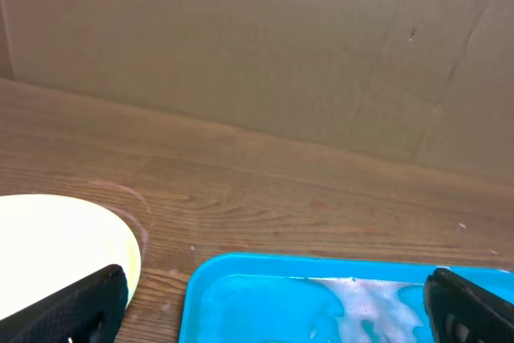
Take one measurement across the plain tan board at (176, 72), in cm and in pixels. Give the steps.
True span ≈ 67.3 cm
Opposite edges: (15, 72), (370, 72)
Apparent span = 370 - 15 = 355 px
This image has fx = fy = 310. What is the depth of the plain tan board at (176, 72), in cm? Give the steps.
Distance from the camera = focal length · true span / apparent span = 310 · 67.3 / 355 = 58.8 cm
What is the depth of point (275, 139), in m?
0.60
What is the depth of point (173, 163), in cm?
45.2
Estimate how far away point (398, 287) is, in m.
0.33
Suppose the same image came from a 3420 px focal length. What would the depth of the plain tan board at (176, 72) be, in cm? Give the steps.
Distance from the camera = focal length · true span / apparent span = 3420 · 67.3 / 355 = 648.4 cm
